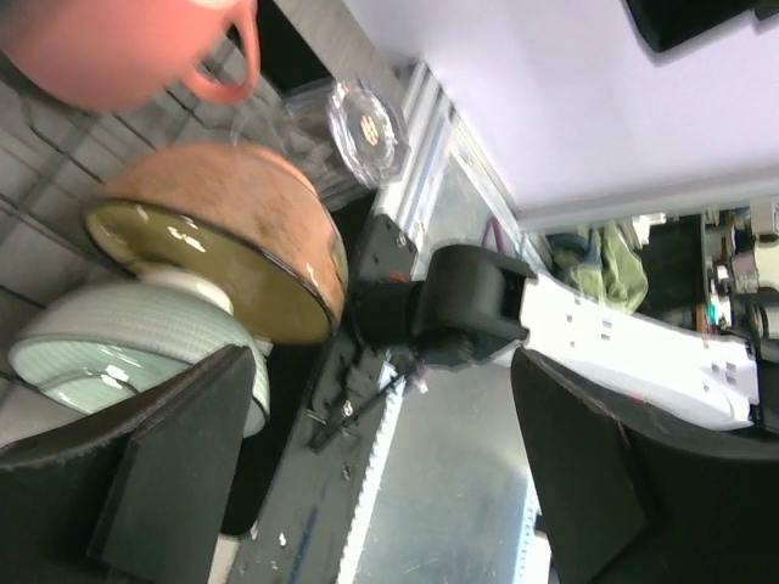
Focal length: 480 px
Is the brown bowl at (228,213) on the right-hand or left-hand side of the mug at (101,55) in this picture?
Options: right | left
right

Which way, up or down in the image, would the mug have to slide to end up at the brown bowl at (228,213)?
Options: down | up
down

